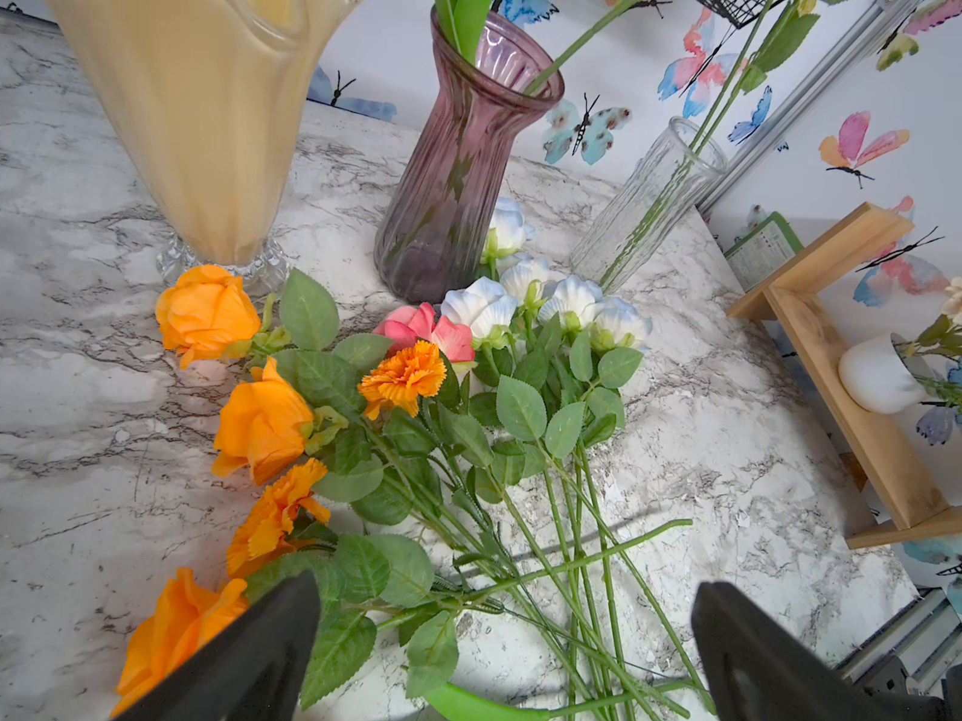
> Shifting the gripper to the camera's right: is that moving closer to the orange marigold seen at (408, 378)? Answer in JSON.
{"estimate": "no"}
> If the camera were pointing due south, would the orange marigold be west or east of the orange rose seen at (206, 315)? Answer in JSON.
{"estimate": "west"}
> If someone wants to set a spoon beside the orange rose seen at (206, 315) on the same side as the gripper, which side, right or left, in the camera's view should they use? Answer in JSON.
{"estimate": "right"}
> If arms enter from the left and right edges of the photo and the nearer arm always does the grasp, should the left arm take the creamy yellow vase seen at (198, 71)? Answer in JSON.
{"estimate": "yes"}
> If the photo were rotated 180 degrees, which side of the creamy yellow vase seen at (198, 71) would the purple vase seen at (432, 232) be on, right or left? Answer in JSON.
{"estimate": "left"}
